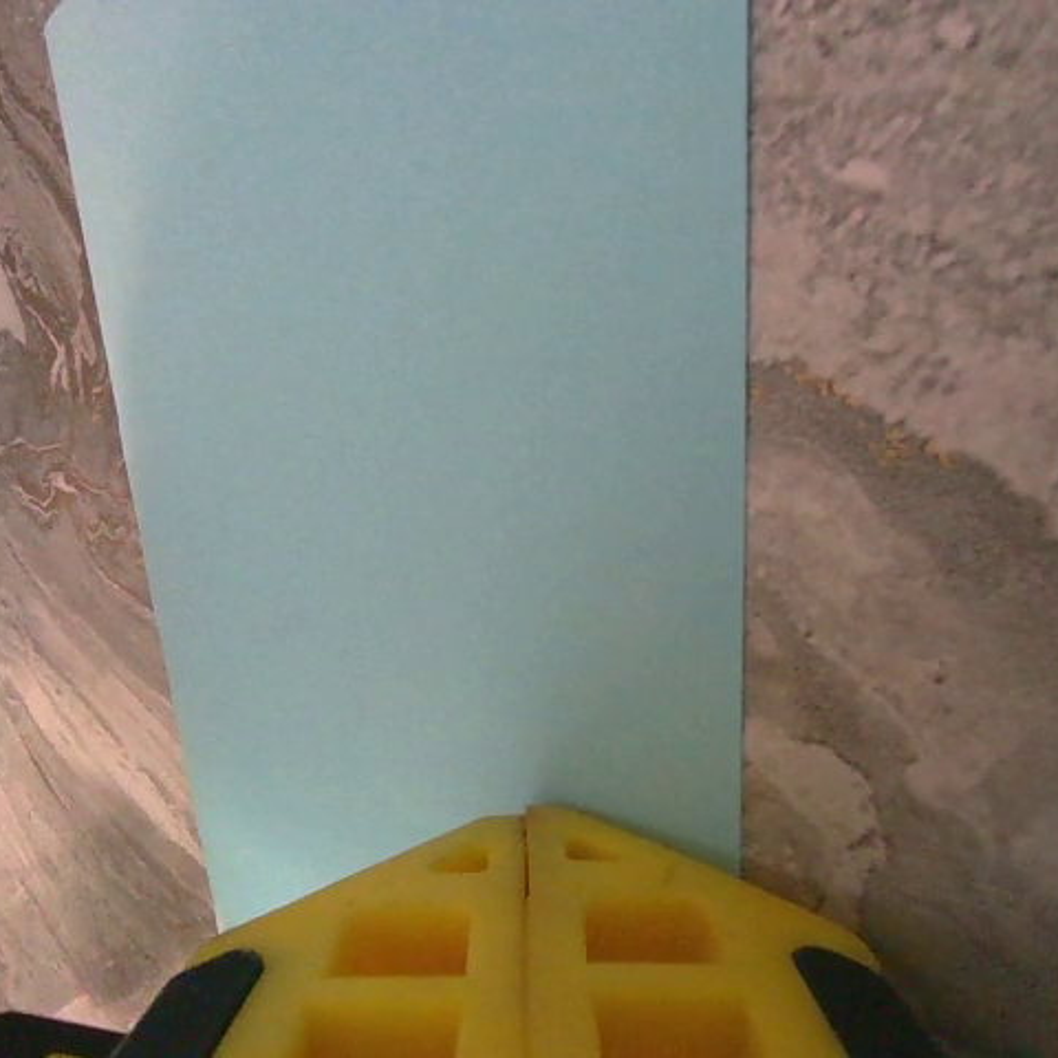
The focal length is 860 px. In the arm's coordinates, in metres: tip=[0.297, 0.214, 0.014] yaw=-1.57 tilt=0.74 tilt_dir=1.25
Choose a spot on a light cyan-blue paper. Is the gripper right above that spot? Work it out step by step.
Light cyan-blue paper: at (415, 243)
Spot straight below the gripper: (542, 846)
Offset right in the picture: about -0.014 m
Offset up in the picture: about 0.064 m
Picture right, in the arm's axes = (cos(yaw), sin(yaw)) = (cos(-1.57), sin(-1.57)) = (0.001, -1.000)
Picture up, in the arm's axes = (-sin(yaw), cos(yaw)) = (1.000, 0.001)
Move = offset right * picture right + offset up * picture up = -0.014 * (0.001, -1.000) + 0.064 * (1.000, 0.001) = (0.064, 0.014) m
Goal = tip + move = (0.297, 0.214) + (0.064, 0.014) = (0.361, 0.228) m
Length of the move = sqrt(0.064^2 + 0.014^2) = 0.066 m
Lined up (within 0.02 m)? 0.066 >= 0.02, so no
